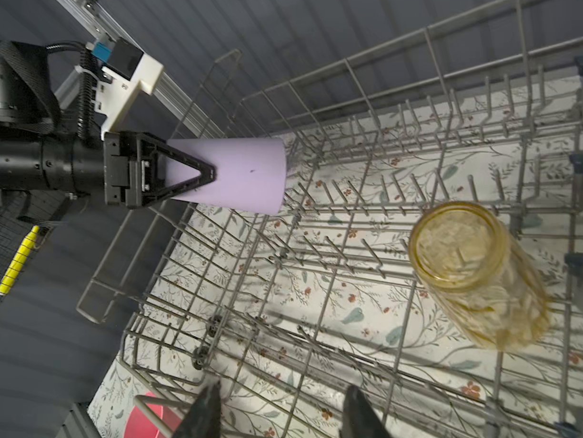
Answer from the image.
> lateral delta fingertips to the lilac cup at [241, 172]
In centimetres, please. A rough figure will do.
5 cm to the left
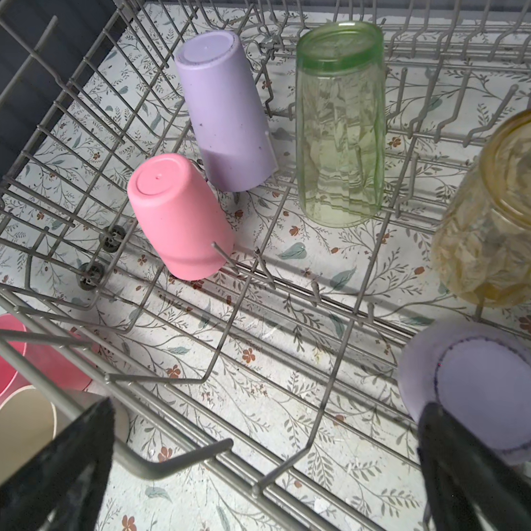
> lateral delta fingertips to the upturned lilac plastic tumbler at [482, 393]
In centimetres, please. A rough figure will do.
9 cm to the right
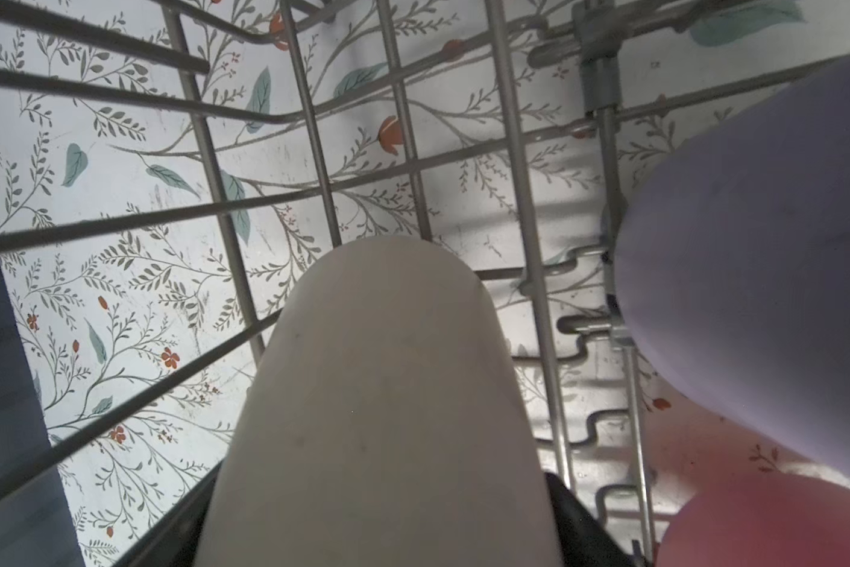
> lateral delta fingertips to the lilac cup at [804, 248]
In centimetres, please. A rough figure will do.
6 cm to the right
